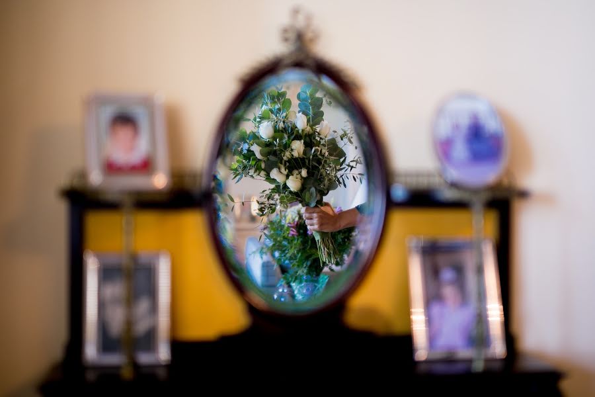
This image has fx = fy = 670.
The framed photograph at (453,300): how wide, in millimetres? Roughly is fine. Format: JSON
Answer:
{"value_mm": 153}
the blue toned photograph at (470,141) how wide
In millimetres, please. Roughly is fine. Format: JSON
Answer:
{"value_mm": 123}
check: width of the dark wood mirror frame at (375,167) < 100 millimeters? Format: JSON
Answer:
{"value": false}
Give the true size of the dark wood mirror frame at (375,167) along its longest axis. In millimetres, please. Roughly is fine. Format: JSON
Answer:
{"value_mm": 465}
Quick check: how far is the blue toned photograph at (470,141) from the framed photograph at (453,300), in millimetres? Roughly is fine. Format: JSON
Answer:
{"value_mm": 273}
